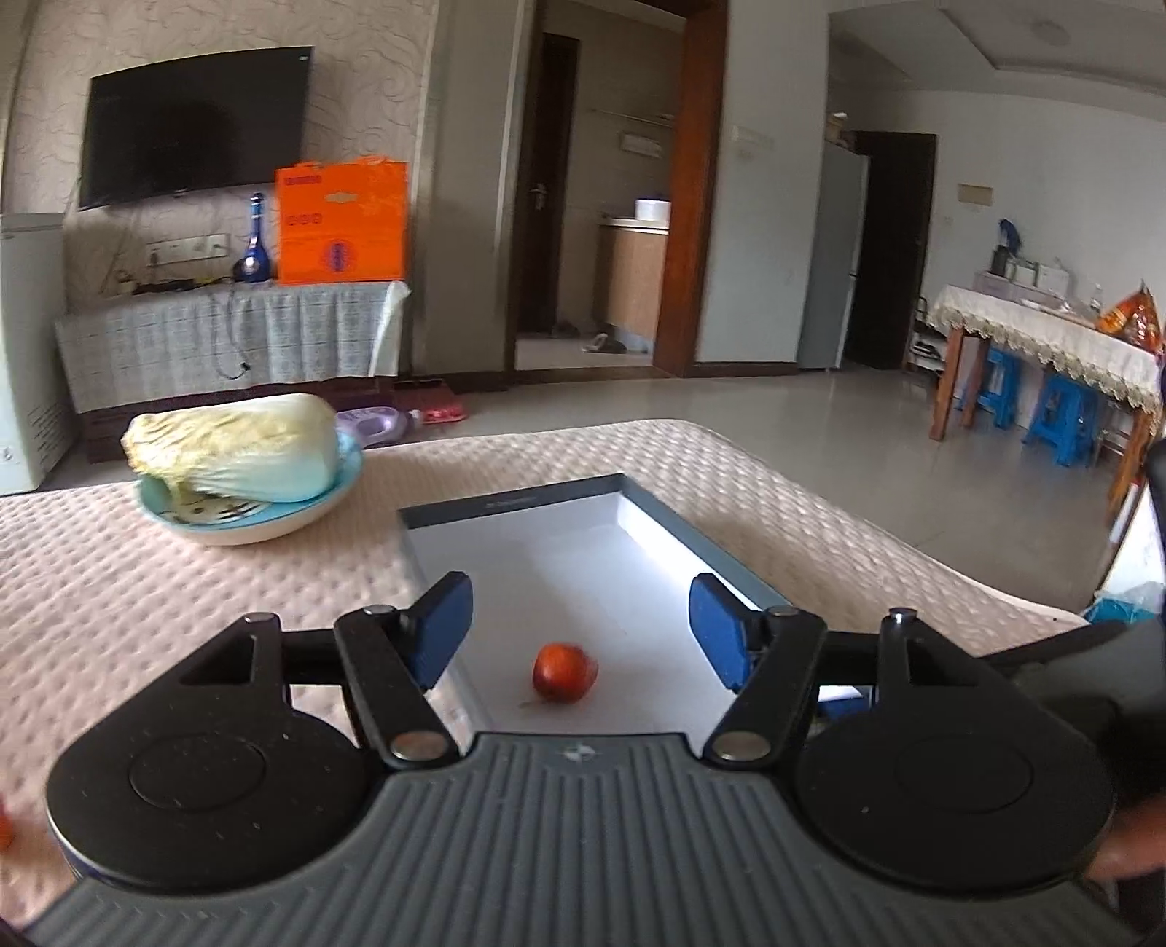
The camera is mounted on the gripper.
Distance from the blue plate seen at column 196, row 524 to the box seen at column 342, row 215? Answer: Around 55.2 inches, point to point.
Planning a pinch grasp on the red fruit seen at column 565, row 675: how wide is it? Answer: Somewhere near 1.2 inches.
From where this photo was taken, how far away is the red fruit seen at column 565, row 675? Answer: It's 9.4 inches away.
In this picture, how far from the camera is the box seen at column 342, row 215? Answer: It's 55.1 inches away.
